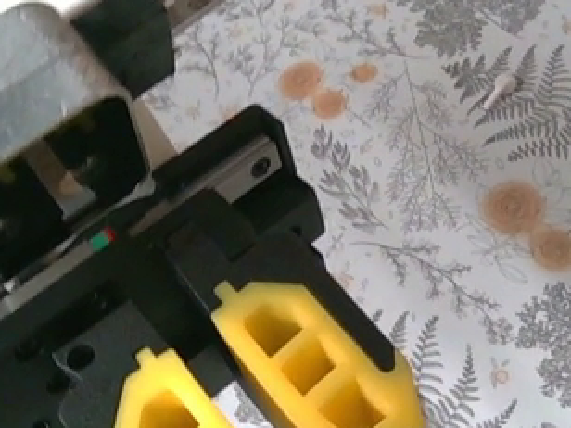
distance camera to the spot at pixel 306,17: 64.9 centimetres
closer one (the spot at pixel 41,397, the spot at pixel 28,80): the spot at pixel 28,80
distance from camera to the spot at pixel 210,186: 17.6 centimetres
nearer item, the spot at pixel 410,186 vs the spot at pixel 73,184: the spot at pixel 73,184
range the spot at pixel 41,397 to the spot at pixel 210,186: 6.2 centimetres
